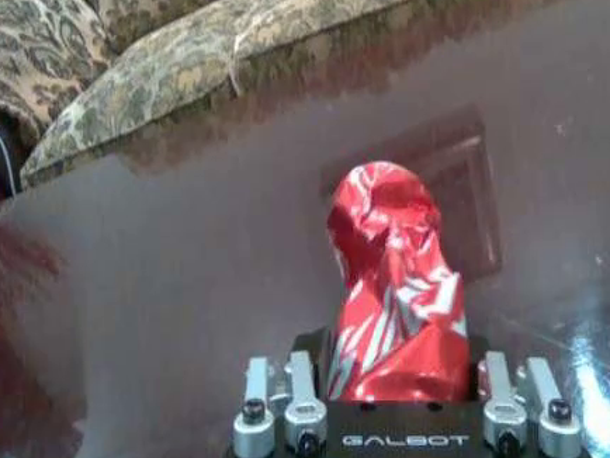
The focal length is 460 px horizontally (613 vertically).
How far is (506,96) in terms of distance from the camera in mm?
386

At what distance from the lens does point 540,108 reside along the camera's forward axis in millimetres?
354

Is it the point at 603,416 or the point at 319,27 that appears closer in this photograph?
the point at 603,416

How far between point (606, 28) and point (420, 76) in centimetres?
18.2

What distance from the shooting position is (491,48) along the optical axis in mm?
452

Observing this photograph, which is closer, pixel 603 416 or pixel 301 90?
pixel 603 416

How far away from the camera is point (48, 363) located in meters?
0.404

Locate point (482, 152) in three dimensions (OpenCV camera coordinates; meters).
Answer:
(0.142, -0.046, 0.347)

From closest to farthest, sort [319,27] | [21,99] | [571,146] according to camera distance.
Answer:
1. [571,146]
2. [319,27]
3. [21,99]

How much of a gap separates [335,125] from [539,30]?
22.7 cm

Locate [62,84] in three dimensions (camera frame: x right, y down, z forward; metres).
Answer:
(-0.648, -0.295, 1.311)

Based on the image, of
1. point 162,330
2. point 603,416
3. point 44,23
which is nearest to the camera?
point 603,416

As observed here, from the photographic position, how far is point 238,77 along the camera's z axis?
39.62 inches

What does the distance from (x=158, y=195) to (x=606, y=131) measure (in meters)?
0.448

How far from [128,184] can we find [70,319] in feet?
0.608

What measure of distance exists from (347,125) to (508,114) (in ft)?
0.530

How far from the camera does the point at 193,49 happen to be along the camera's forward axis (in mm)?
1128

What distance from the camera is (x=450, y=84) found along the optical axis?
43.6 cm

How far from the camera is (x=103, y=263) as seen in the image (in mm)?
478

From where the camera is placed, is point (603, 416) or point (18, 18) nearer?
point (603, 416)

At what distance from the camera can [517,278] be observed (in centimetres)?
25.3

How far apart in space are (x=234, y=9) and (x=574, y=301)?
1.269 m

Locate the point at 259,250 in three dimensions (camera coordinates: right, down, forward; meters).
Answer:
(-0.036, 0.013, 0.383)
